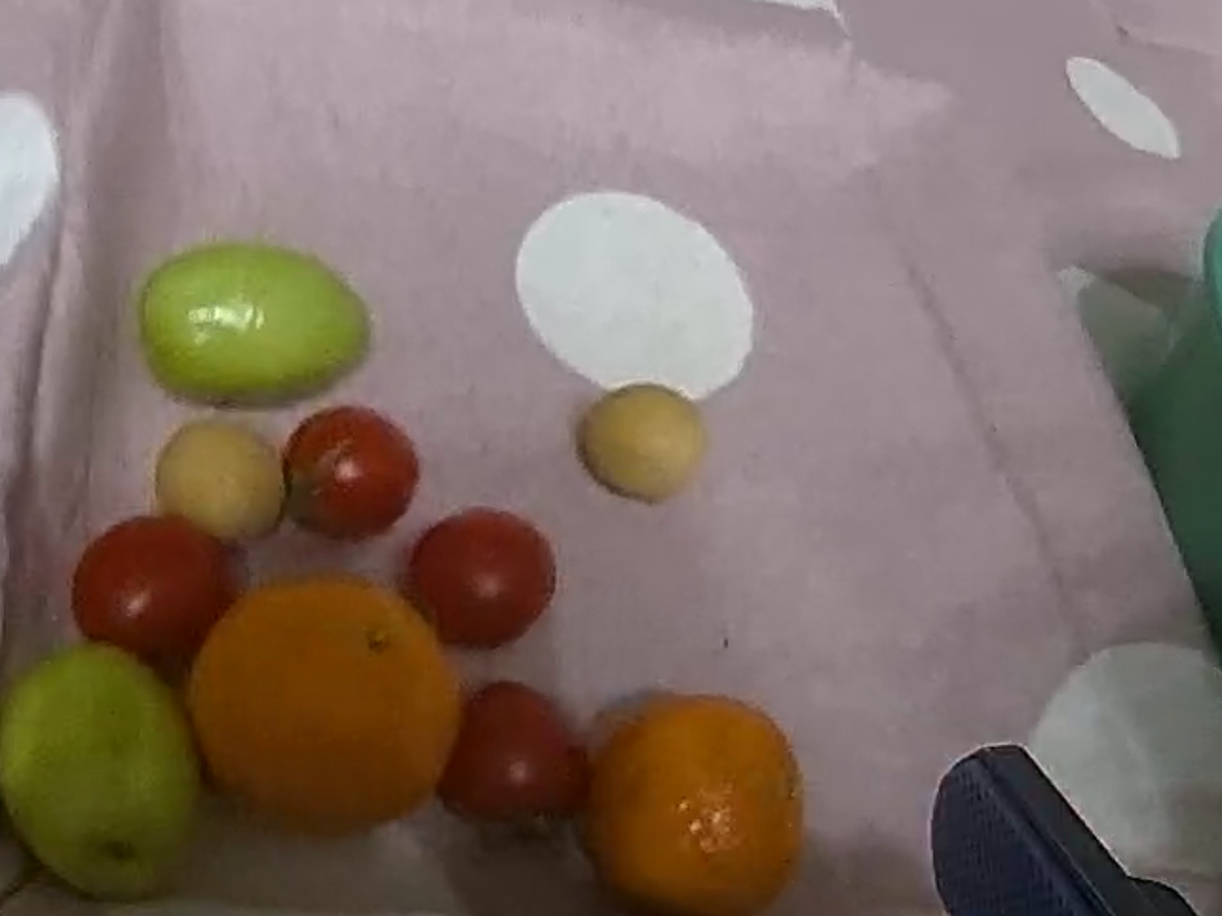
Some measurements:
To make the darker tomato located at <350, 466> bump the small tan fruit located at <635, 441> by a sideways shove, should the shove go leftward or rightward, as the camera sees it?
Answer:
Rightward.
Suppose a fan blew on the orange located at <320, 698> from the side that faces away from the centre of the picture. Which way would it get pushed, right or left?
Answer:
Right.
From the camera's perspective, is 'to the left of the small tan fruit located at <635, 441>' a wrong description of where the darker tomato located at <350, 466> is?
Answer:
No.
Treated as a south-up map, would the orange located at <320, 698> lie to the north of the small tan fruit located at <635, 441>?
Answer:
Yes.
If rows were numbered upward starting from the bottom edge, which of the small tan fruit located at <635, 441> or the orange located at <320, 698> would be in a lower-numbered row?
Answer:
The orange.
